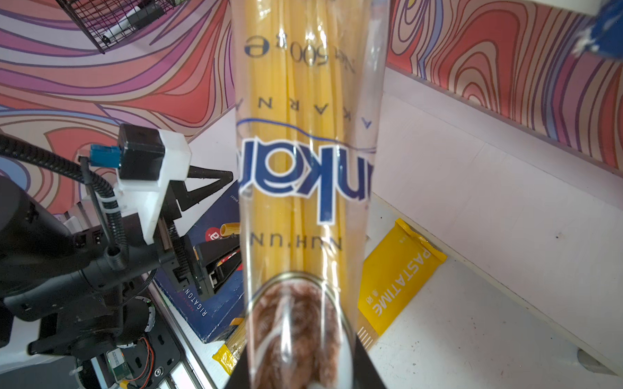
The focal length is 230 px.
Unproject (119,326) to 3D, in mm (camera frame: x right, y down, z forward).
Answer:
(-248, 159, 287)

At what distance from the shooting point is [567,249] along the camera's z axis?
1.100 ft

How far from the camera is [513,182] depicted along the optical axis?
15.02 inches

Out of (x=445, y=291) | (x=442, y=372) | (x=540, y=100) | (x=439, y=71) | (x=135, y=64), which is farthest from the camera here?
(x=439, y=71)

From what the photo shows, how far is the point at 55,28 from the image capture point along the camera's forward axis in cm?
33.9

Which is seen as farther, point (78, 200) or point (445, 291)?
point (78, 200)

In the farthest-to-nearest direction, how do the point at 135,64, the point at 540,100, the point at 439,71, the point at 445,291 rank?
the point at 439,71 → the point at 540,100 → the point at 135,64 → the point at 445,291

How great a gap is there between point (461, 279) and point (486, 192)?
0.134m

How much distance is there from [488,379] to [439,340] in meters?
0.068

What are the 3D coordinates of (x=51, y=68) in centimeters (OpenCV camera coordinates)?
(-42.9, -19.6, 35.7)

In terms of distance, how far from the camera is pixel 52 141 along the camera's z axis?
0.405 m

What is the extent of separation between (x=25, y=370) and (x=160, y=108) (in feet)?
1.638

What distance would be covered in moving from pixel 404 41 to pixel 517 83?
254 millimetres

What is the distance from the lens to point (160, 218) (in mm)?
220

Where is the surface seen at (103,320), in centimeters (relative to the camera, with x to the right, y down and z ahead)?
(-25.5, 14.4, 27.2)

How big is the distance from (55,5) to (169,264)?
0.434m

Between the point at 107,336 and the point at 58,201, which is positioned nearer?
the point at 107,336

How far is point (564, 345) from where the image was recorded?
34.4 cm

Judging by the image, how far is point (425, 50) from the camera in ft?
1.874

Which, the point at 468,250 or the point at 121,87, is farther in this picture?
the point at 121,87

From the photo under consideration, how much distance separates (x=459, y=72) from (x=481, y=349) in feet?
1.709

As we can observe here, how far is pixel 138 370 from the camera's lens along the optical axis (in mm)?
345

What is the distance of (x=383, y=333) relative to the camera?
1.135 ft
